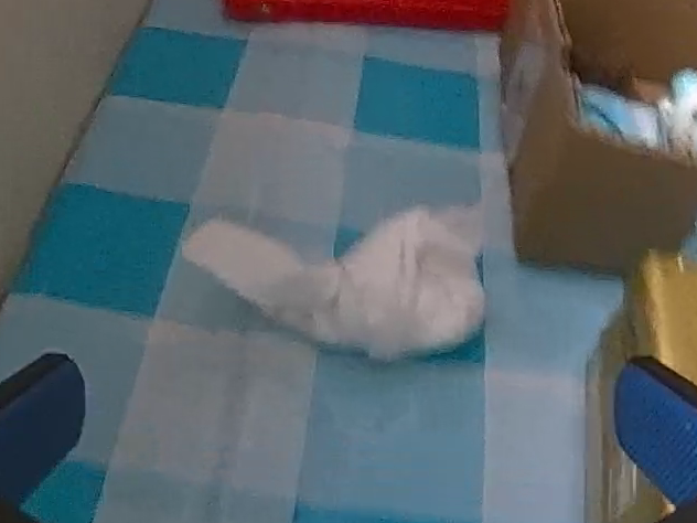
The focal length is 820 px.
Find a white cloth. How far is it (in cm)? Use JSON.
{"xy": [404, 291], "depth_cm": 24.9}
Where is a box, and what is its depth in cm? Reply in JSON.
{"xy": [593, 201], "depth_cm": 27.1}
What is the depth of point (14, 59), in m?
0.249
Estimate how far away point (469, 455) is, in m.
0.238
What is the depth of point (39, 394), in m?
0.116
